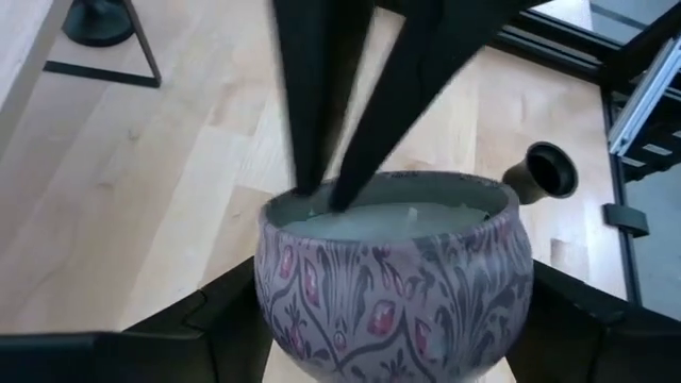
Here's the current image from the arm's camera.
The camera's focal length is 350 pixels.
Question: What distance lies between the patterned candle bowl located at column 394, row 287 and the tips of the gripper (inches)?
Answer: I estimate 2 in.

